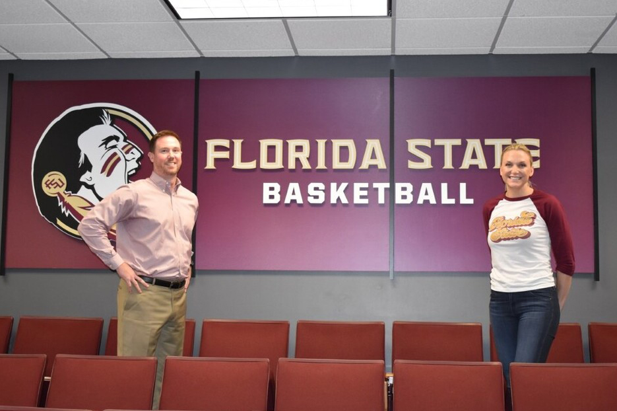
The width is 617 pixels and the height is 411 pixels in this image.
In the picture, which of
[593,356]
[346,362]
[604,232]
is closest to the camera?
[346,362]

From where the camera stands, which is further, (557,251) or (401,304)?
(401,304)

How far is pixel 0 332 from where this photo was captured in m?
4.46

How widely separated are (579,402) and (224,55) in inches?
156

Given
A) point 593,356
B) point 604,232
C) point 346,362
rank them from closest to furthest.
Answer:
1. point 346,362
2. point 593,356
3. point 604,232

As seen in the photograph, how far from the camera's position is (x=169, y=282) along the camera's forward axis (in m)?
3.24

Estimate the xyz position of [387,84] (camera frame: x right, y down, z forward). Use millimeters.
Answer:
(689, -1047, 5145)

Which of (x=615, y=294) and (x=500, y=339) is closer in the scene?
(x=500, y=339)

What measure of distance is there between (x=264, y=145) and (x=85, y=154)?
5.22 feet

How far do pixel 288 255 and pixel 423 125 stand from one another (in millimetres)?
1603

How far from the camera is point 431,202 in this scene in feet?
16.4

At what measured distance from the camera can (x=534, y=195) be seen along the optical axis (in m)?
2.98

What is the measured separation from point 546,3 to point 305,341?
289 cm

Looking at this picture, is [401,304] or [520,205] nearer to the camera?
[520,205]

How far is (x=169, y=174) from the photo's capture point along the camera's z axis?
3333mm

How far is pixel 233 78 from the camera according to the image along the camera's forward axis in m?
5.26

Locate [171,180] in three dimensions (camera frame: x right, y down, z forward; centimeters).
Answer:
(-79, -15, 339)

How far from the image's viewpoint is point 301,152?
5.14 meters

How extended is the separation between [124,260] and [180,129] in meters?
2.27

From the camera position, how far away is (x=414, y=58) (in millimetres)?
5182

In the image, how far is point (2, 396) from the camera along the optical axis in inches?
106

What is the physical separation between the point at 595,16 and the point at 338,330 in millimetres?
2956

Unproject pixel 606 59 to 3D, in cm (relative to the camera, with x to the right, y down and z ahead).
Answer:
(254, -124, 505)
